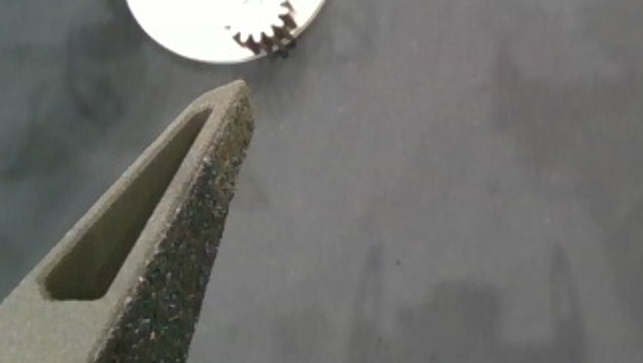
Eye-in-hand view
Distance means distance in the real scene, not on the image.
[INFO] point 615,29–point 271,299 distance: 10.4 in
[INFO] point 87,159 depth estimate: 17.2 in
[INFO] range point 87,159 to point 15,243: 2.6 in
